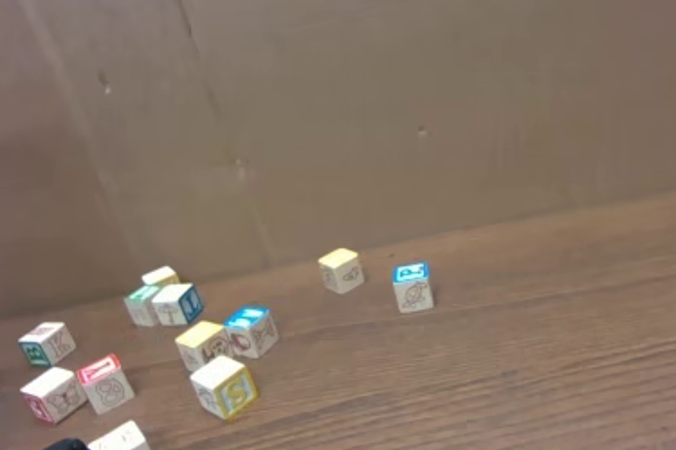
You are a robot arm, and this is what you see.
<question>How much is the width of the numbered cube at pixel (222, 384)? A rough figure will do.</question>
<answer>40 mm.</answer>
<question>How far into the scene is the letter cube at pixel (103, 378), counting from the camera? A rough figure will do.</question>
<answer>451 mm.</answer>
<question>Let me know the depth of the numbered cube at pixel (222, 384). A rough figure will do.</question>
<answer>407 mm.</answer>
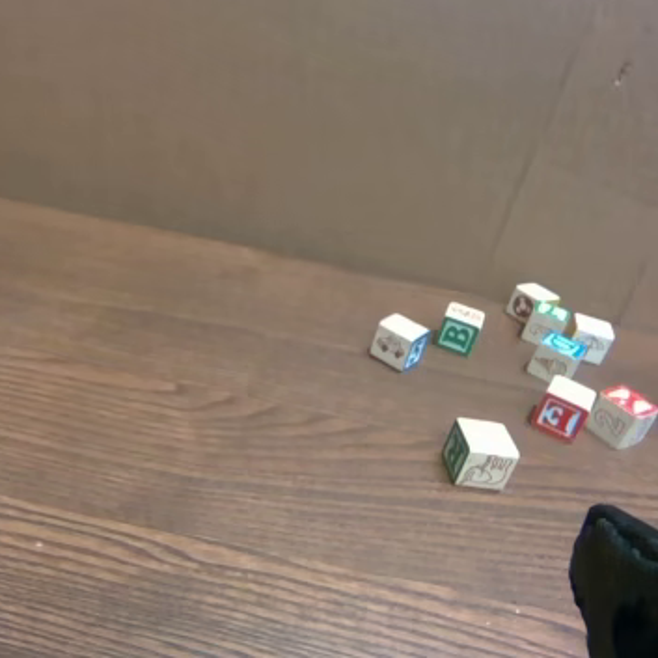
<question>How far into the scene is the numbered cube at pixel (399, 342), counting from the camera? A rough figure will do.</question>
<answer>451 mm.</answer>
